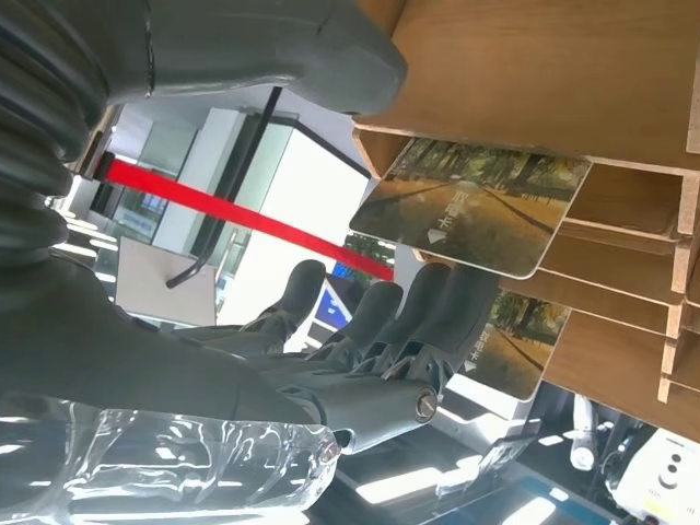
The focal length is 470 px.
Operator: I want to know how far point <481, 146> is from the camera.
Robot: 124mm
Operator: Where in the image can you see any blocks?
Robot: I'd need a view that shows the blocks, and this one doesn't.
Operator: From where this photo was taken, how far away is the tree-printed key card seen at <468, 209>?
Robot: 112mm
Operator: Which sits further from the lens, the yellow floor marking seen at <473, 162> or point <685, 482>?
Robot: This photo doesn't show any yellow floor marking.
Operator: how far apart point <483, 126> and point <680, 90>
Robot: 45mm
